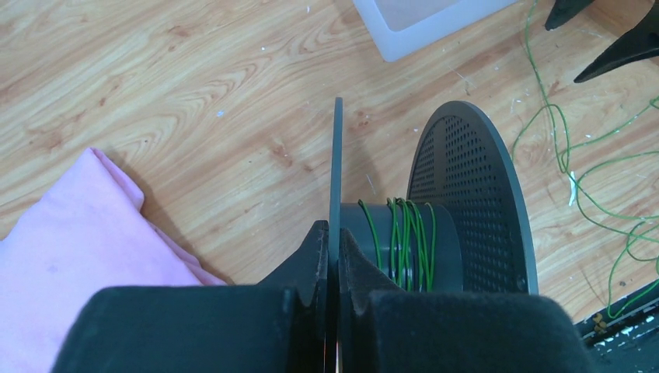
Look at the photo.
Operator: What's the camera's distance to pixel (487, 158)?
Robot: 140 mm
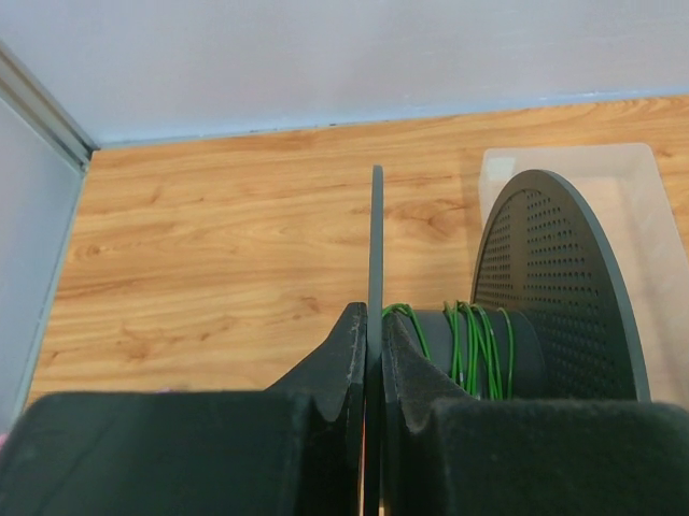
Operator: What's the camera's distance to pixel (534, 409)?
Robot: 33 mm
